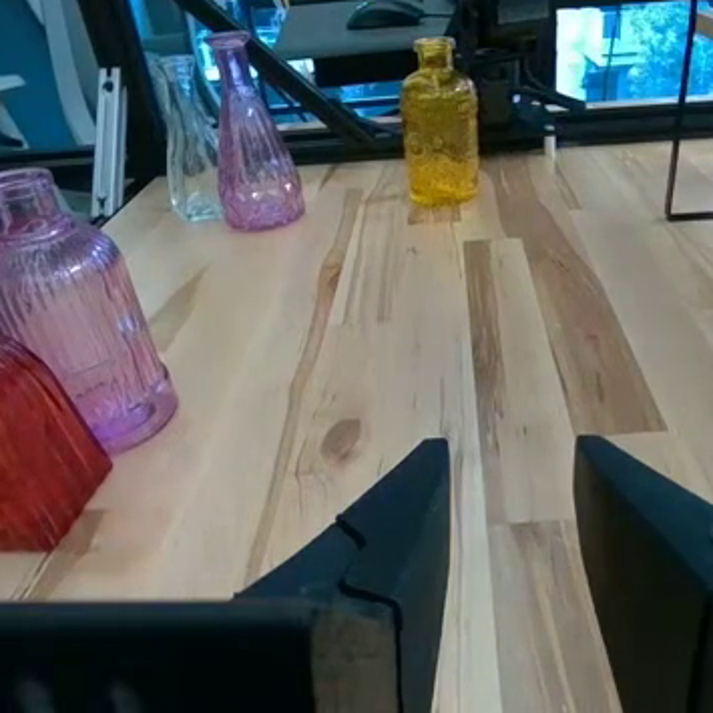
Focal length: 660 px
> Would tapping the ribbed pink vase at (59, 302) from the left move it closer to the middle of the image?
Yes
> In the camera image, does the ribbed pink vase fail to be on the gripper's right?
Yes
